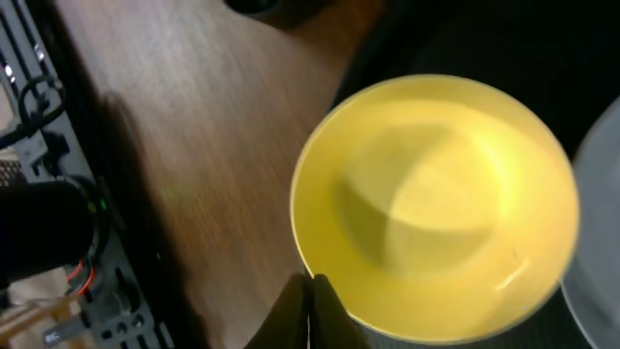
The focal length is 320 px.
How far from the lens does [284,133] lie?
21.2cm

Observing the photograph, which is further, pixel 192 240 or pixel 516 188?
pixel 192 240

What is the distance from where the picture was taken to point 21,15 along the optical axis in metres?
0.261

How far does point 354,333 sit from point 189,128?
0.694 feet

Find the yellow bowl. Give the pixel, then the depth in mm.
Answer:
(437, 203), 173 mm

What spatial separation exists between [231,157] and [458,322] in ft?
0.555

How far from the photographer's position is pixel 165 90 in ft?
0.791

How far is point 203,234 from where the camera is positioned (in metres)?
0.239

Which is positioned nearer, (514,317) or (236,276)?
(514,317)

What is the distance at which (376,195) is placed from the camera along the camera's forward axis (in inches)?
7.31

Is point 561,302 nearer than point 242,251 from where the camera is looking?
Yes

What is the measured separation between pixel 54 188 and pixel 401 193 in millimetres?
232

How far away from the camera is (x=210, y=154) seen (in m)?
0.232

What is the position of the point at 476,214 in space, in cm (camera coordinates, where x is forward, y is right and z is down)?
(16.3, 8.8, 2.2)

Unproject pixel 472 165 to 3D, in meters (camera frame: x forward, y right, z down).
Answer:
(0.159, 0.084, -0.004)

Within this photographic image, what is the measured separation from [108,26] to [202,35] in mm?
94

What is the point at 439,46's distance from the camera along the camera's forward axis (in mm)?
175

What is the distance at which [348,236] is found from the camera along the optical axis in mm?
183
